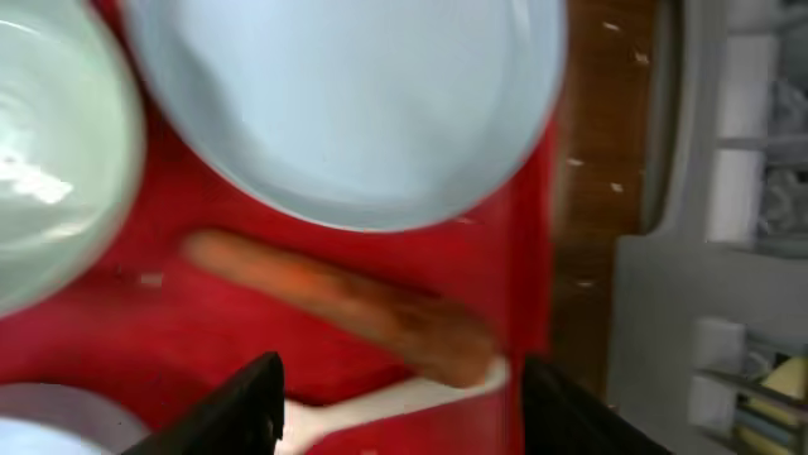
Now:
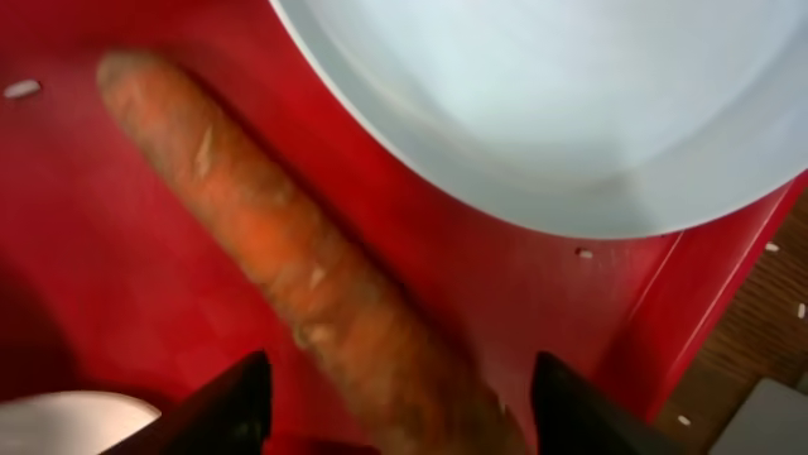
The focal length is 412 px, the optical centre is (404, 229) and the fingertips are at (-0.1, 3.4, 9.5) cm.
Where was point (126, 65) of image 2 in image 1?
[202, 236]
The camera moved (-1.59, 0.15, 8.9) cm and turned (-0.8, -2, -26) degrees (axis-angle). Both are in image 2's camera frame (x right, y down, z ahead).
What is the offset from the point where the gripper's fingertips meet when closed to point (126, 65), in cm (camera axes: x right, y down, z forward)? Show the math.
In image 1: (202, 236)
Lens distortion: small
With the camera's turn undone = (202, 236) rotated by (0.8, 2, 26) degrees = (237, 146)
Parallax in x = 237 - 126 = 111 px
Pixels from centre = 237 - 404 = -167 px
Depth = (focal length * move right - pixels from centre * move ahead) / parallax = (412 * (-1.59) - (-167) * 8.9) / 111 = (-655.08 - (-1486.3)) / 111 = 831.22 / 111 = 7.5 cm
Right of the camera = (x - centre x) * depth / focal length = (126 - 404) * 7.5 / 412 = -5.1 cm
Down from the camera = (y - centre y) * depth / focal length = (65 - 229) * 7.5 / 412 = -3.0 cm
Offset = (right, down, depth) - fingertips = (-5.1, -3.0, 7.5) - (-0.1, 3.4, 9.5) = (-5.0, -6.4, -2.0) cm
Between the fingers? no
